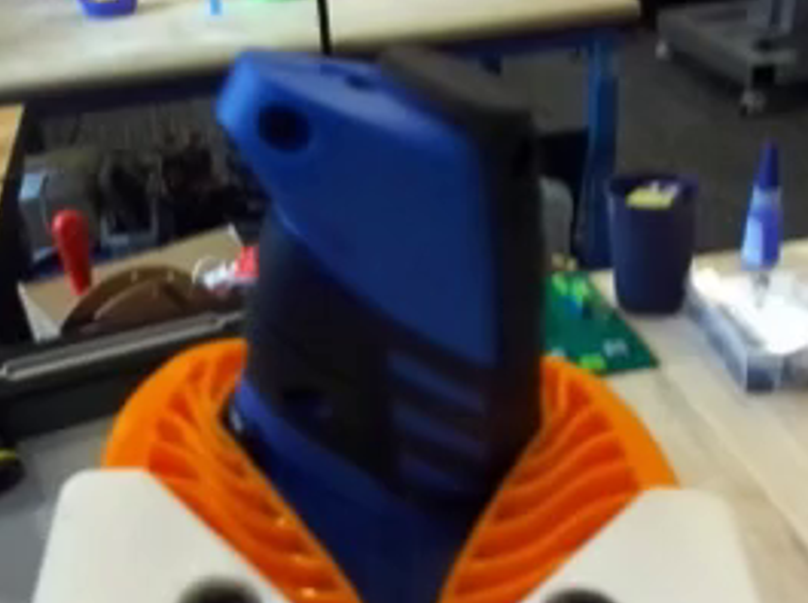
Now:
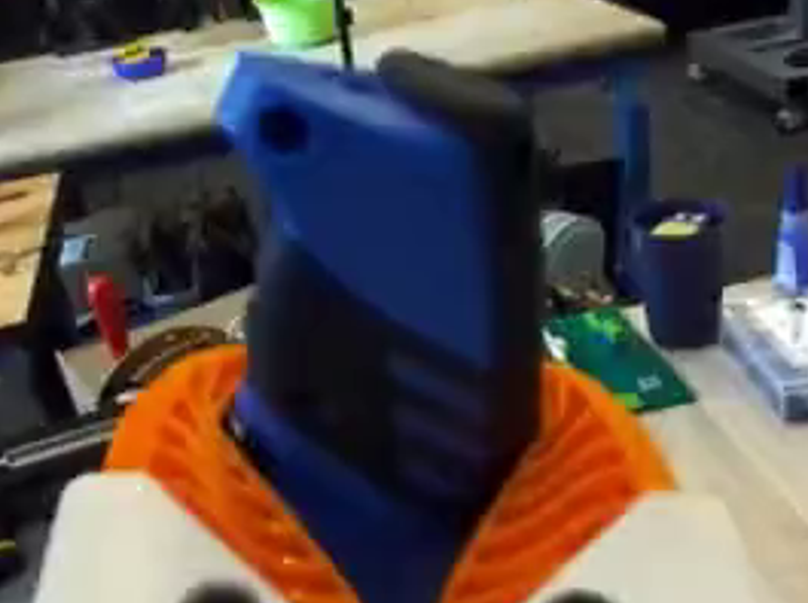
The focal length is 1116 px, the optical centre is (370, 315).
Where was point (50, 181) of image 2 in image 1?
[13, 113]
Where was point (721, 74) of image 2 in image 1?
[688, 54]
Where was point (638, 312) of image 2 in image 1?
[607, 278]
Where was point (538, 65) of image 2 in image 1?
[511, 32]
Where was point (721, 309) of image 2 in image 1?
[688, 280]
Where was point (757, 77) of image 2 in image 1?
[725, 60]
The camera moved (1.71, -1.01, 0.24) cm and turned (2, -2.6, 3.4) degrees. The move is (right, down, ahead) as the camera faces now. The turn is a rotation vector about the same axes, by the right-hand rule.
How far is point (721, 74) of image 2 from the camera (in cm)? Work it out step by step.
In image 1: (688, 54)
Lens distortion: small
With the camera's turn undone = (688, 54) rotated by (-2, 2.6, -3.4) degrees = (726, 72)
Disparity in x = 726 - 721 = 5 px, too small to triangulate
Depth ≈ 430.0 cm
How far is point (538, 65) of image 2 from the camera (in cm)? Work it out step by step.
In image 1: (511, 32)
Lens distortion: small
With the camera's turn undone = (511, 32) rotated by (-2, 2.6, -3.4) degrees = (545, 62)
Disparity in x = 545 - 538 = 7 px, too small to triangulate
Depth ≈ 220.3 cm
